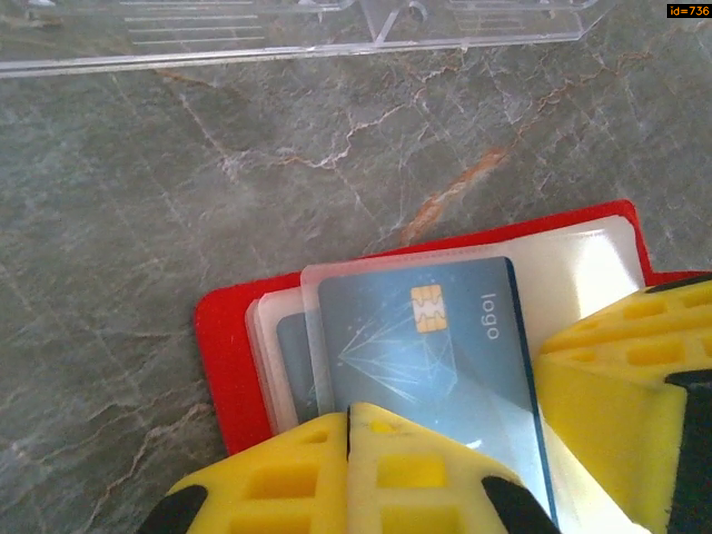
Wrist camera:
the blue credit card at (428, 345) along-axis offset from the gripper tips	2 cm
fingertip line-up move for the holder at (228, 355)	left by 3 cm and up by 1 cm
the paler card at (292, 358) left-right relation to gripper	left
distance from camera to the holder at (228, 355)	9 cm
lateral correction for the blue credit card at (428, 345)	right
